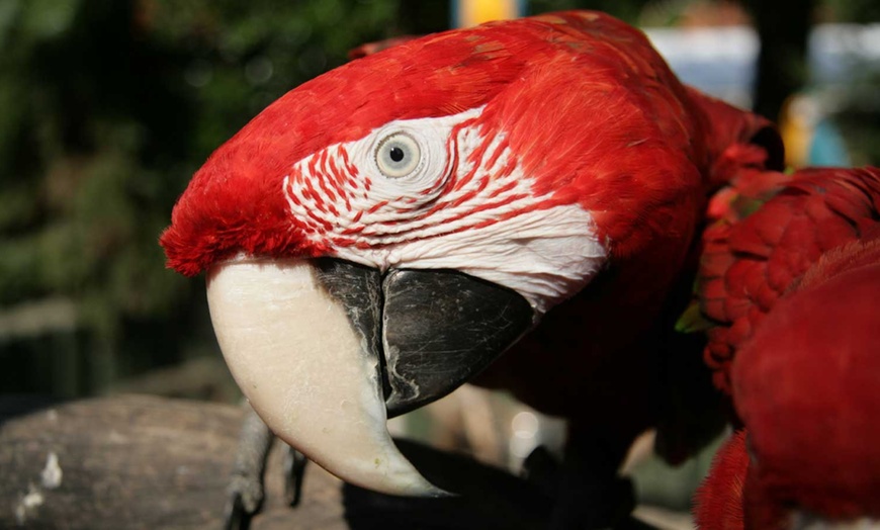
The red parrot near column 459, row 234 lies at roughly 30.3 centimeters from the camera.
